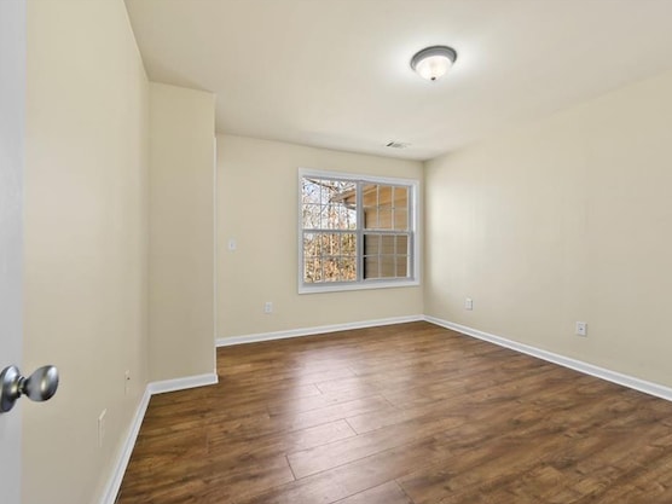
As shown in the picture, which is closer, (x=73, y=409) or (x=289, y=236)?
(x=73, y=409)

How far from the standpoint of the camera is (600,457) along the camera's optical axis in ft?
5.43

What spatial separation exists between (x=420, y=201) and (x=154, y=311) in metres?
3.72

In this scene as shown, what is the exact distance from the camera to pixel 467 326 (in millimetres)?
4057

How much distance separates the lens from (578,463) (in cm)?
161

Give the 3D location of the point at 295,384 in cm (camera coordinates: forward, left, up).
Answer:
(260, 32, -107)

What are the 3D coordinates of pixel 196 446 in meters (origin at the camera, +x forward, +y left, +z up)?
(1.82, 0.78, -1.09)

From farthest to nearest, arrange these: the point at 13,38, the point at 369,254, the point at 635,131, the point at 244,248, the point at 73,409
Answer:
the point at 369,254, the point at 244,248, the point at 635,131, the point at 73,409, the point at 13,38

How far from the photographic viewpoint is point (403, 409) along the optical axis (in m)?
2.21

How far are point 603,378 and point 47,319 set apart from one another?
363 centimetres

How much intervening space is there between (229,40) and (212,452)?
2.43 metres

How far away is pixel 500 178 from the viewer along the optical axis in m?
3.60

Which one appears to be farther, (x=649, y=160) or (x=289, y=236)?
(x=289, y=236)

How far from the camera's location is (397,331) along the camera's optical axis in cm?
418

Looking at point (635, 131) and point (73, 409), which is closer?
point (73, 409)

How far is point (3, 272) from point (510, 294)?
12.8 ft

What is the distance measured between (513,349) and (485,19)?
3086 millimetres

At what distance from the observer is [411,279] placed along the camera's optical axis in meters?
4.78

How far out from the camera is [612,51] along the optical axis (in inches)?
80.6

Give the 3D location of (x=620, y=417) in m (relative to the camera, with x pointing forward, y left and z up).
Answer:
(2.04, -1.88, -1.09)

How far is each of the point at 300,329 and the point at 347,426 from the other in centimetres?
212

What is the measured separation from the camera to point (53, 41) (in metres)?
0.95

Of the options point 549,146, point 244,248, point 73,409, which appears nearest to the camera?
point 73,409
